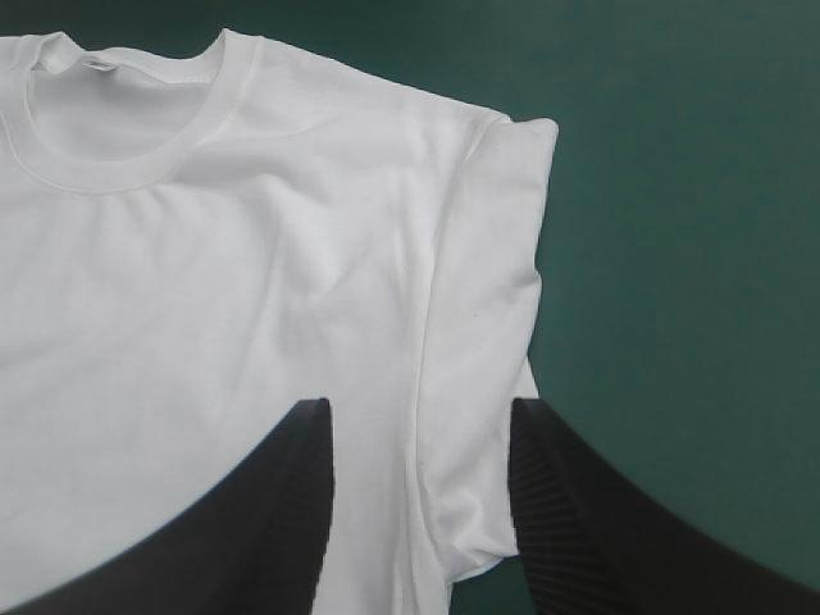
- Please report the left/right offset of the T-shirt at (481, 320) from the gripper. Roughly is fine. Answer in a sentence.
- Taken left-right from the claw, the T-shirt at (481, 320) is located 3 centimetres to the right.
- How far forward must the end effector still travel before its fingertips draw even with the T-shirt at (481, 320)? Roughly is fine. Answer in a sentence.
- The along-axis distance from the fingertips to the T-shirt at (481, 320) works out to 17 centimetres.
